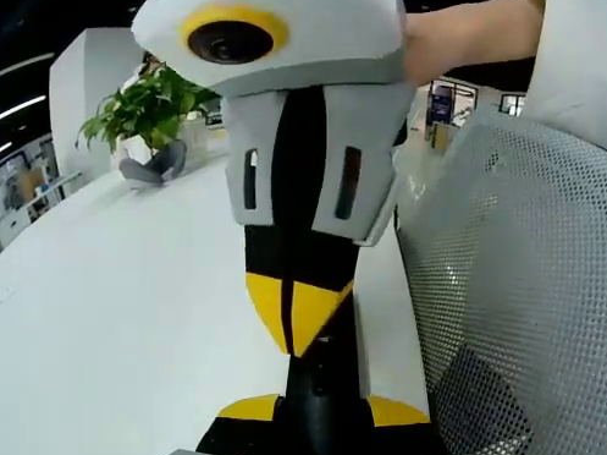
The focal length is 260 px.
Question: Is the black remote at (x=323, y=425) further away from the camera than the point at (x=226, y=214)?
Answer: no

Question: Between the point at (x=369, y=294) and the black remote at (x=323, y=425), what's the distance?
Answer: about 11.4 cm

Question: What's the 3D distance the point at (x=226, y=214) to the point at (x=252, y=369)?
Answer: about 22.8 cm

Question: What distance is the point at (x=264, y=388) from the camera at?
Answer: about 12.0 cm

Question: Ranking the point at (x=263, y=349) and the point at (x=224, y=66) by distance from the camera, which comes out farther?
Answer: the point at (x=263, y=349)

